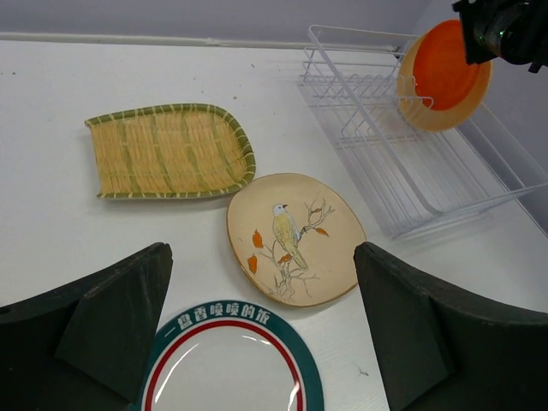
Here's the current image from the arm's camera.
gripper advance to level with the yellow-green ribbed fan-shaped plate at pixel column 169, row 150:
28.4 cm.
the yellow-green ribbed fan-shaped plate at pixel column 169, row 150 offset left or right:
14.4 cm to the left.
